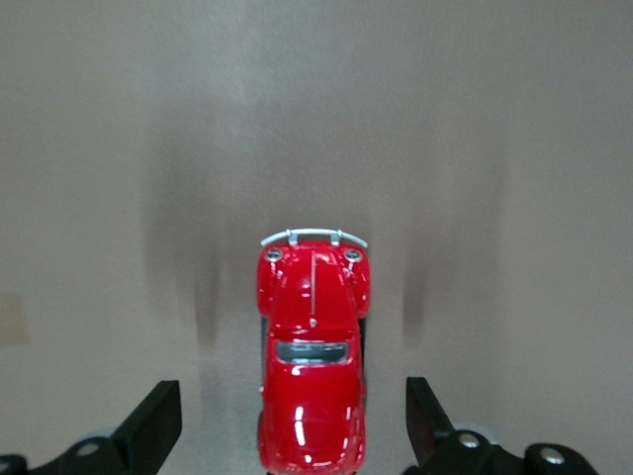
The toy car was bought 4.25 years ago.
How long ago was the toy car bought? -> 4.25 years ago
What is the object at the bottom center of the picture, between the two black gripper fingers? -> It is a red toy car.
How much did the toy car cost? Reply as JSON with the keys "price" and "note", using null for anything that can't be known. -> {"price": null, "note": "The price can't be told from the photo."}
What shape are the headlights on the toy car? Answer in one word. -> Round
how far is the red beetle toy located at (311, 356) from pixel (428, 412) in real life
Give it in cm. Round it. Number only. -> 4
